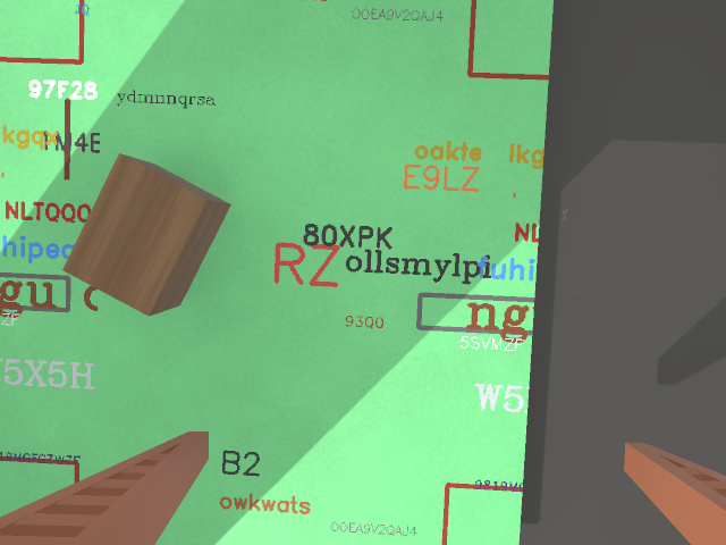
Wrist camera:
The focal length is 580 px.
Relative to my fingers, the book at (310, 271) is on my left.
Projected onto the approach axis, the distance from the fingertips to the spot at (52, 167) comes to 1.2 centimeters.
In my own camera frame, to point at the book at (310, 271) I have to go up.
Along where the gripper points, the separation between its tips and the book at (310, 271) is 1.0 centimeters.
